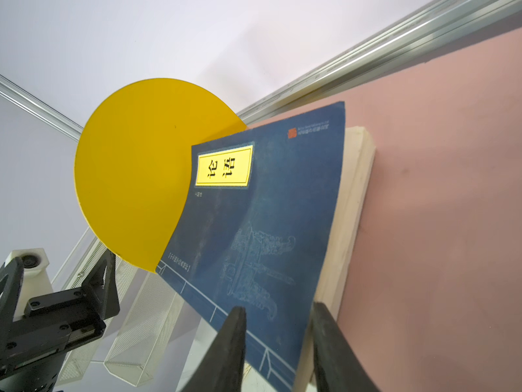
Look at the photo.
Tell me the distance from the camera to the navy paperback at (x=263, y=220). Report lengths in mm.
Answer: ~141 millimeters
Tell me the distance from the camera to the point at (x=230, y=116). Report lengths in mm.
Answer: ~285 millimeters
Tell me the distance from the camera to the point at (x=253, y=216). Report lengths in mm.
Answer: ~150 millimeters
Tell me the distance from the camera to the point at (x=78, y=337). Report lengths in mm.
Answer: ~276 millimeters
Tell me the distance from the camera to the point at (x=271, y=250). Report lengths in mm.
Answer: ~128 millimeters
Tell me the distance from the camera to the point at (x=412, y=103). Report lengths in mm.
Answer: ~141 millimeters
